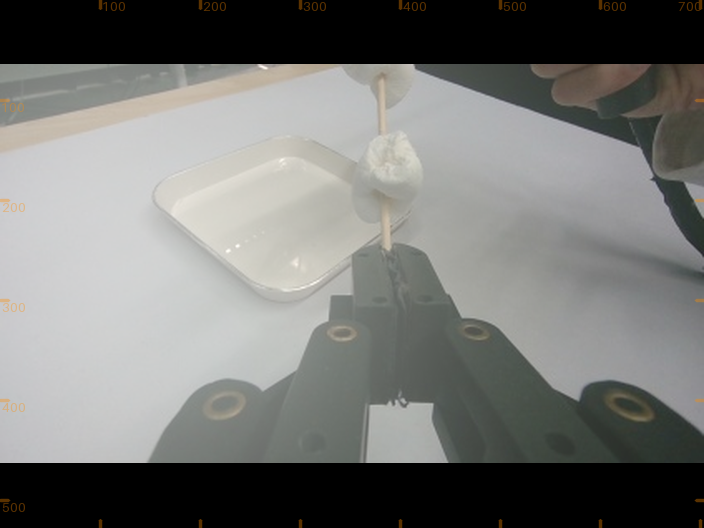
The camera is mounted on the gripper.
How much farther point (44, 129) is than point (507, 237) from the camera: 7.9 cm.
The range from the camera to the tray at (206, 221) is 26.3 cm.
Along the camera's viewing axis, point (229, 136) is 35.9 cm out.
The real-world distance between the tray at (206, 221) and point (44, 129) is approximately 26.0 cm.
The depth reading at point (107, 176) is 29.1 cm.
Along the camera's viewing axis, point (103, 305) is 20.5 cm out.
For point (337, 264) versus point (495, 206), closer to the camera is point (337, 264).
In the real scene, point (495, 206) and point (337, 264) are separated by 17.2 cm, point to point.
